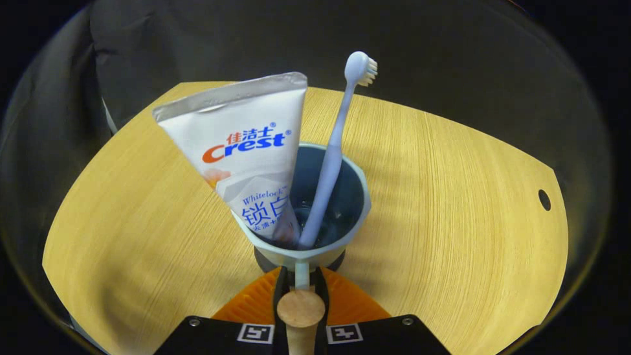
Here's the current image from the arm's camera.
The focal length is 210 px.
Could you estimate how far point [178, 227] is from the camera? roughly 7.6in
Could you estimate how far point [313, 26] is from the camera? roughly 9.3in
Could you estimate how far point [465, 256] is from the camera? roughly 6.5in
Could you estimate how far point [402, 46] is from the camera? roughly 8.8in
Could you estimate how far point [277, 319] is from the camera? roughly 2.9in
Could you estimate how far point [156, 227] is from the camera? roughly 7.5in
